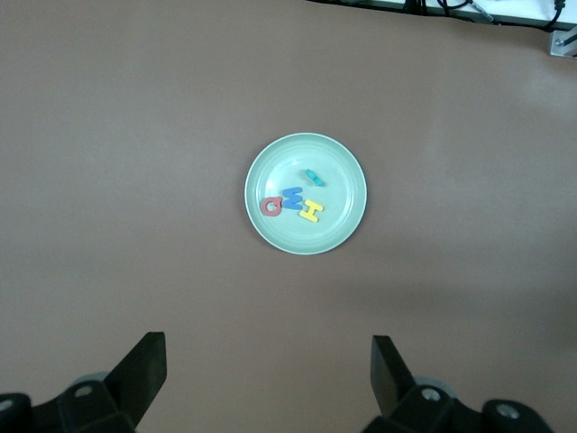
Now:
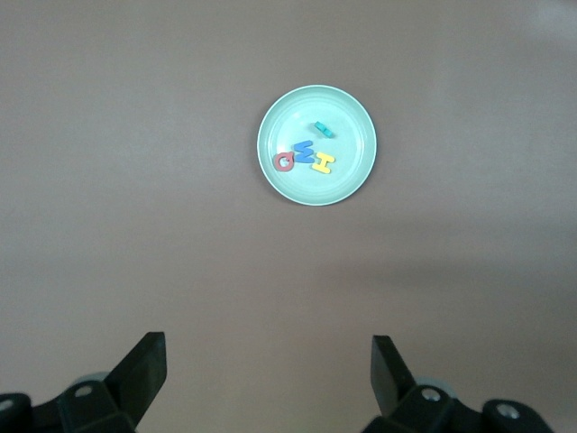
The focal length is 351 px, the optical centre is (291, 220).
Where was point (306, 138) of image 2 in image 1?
[295, 184]
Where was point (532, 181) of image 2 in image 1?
[520, 245]
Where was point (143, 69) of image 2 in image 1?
[136, 102]
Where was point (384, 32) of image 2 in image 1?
[381, 86]
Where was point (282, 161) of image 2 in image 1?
[269, 205]
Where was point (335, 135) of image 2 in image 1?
[326, 184]
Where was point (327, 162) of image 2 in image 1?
[315, 211]
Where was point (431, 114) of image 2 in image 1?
[423, 170]
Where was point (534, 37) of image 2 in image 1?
[526, 105]
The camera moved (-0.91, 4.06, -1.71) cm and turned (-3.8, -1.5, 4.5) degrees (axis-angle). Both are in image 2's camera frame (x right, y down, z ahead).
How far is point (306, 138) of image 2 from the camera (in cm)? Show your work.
Match in image 1: (295, 184)
Lens distortion: small
Corrected for the turn = (295, 184) rotated by (3.8, 1.5, -4.5) degrees = (300, 160)
Disparity in y = 160 − 138 = 22 px
Pixels from centre = 160 − 220 = -60 px
Depth = (focal length × move down − pixels from centre × move ahead) / disparity = (351 × 4.06 − (-60) × (-1.71)) / 22 = (1425.06 − 102.6) / 22 = 1322.46 / 22 = 60.1 cm
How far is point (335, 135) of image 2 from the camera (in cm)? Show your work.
Match in image 1: (326, 184)
Lens distortion: small
Corrected for the turn = (326, 184) rotated by (3.8, 1.5, -4.5) degrees = (332, 157)
Disparity in y = 157 − 135 = 22 px
Pixels from centre = 157 − 220 = -63 px
Depth = (focal length × move down − pixels from centre × move ahead) / disparity = (351 × 4.06 − (-63) × (-1.71)) / 22 = (1425.06 − 107.73) / 22 = 1317.33 / 22 = 59.9 cm
